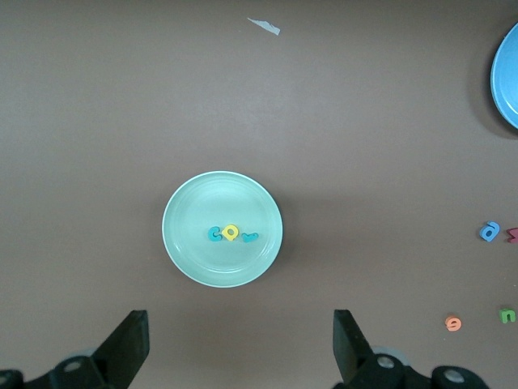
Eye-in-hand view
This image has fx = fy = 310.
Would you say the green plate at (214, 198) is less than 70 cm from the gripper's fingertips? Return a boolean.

True

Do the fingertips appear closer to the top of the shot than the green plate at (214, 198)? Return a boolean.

False

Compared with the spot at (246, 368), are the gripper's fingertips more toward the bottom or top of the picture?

Top

